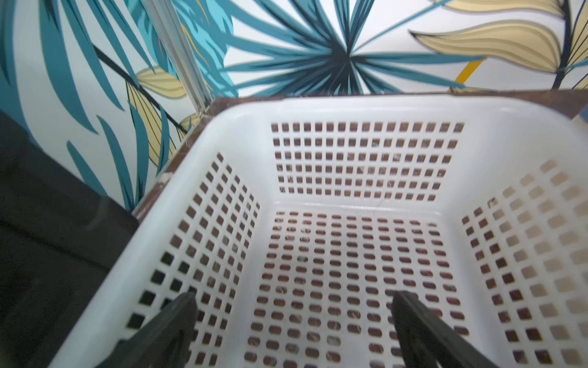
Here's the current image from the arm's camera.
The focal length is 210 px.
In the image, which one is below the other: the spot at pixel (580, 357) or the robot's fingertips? the spot at pixel (580, 357)
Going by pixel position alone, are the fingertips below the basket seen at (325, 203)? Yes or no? yes
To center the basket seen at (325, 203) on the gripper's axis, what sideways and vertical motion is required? right 0.037 m, down 0.040 m
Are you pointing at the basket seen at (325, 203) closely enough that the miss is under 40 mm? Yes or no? no
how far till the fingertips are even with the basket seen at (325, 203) 0.142 m
